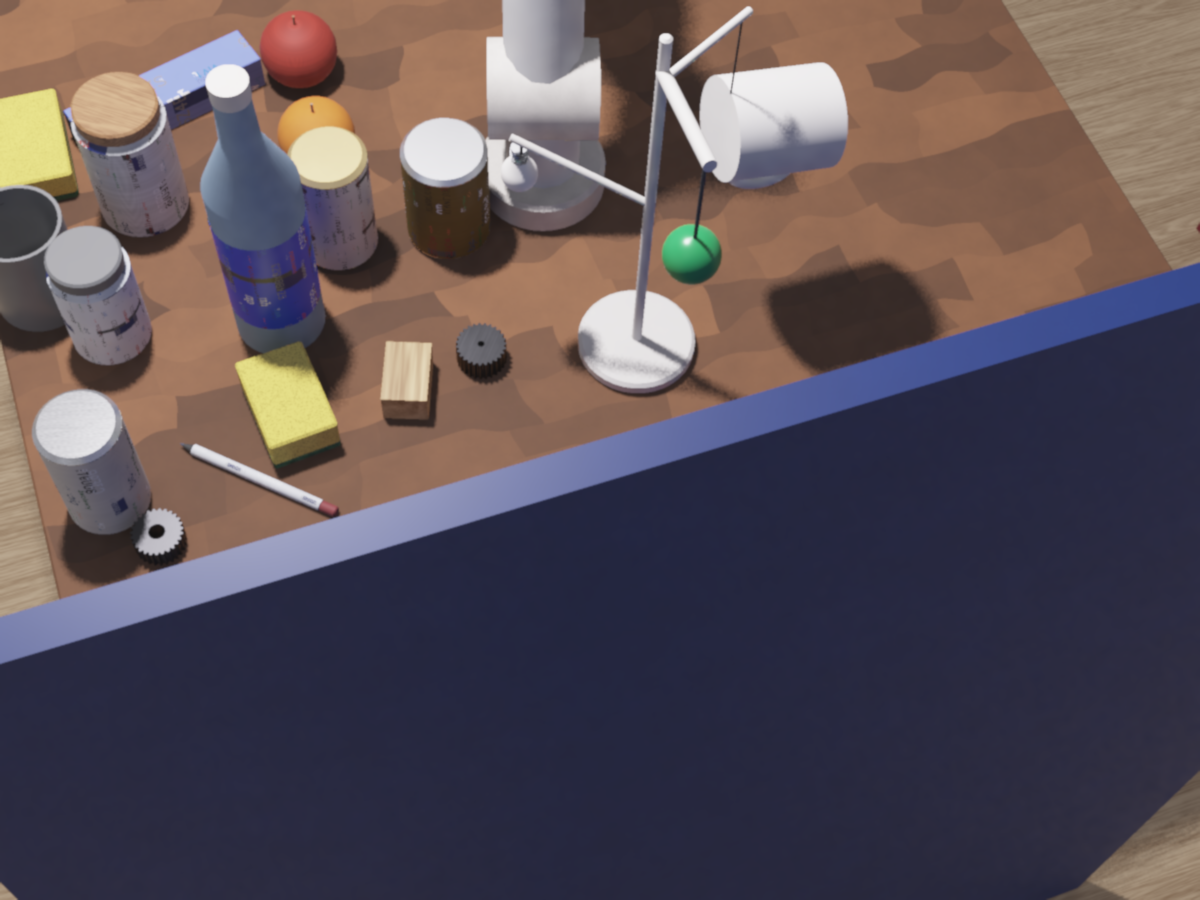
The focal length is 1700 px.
[request] What distance separates the jar at (97,295) from the camera, in m?
[reply] 1.36
[request] What distance separates the can at (92,461) from the camera, in m?
[reply] 1.26
[request] What distance separates the spot at (34,558) from the camera, in m?
[reply] 2.34
[request] What distance separates the spot at (131,516) from the camera, in m?
[reply] 1.35
[request] What distance separates the gear at (156,528) from the camera, in m?
[reply] 1.35
[request] What distance separates the spot at (402,628) from the camera, in m?
[reply] 0.78
[request] Tell me the distance between the gear at (156,528) and the jar at (97,295). Report lengths in m.
[reply] 0.19
[request] How far is the spot at (469,355) from me, looking through this camera, in m?
[reply] 1.43
